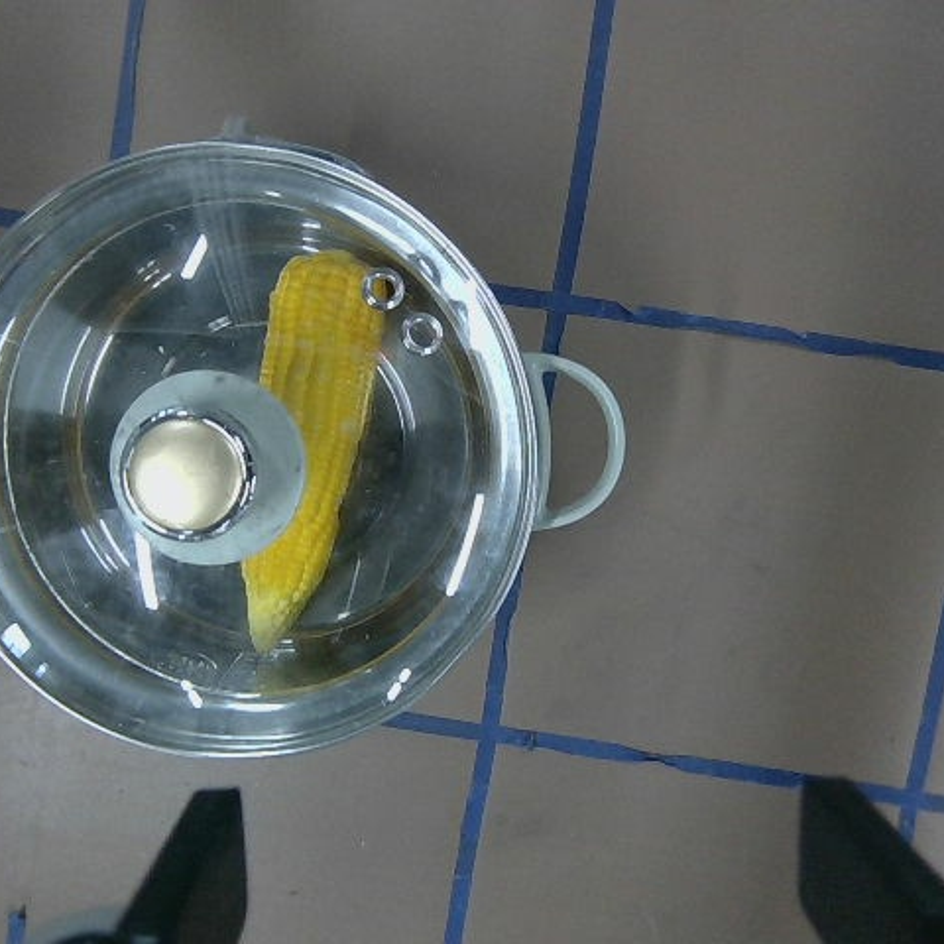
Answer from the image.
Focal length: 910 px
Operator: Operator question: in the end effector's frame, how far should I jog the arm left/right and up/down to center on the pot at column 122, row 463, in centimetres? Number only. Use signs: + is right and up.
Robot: (-12.1, 4.4)
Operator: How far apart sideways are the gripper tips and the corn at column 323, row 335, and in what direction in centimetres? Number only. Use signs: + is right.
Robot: -6.6
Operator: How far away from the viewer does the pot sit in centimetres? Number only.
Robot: 30.4
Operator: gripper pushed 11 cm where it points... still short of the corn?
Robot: yep
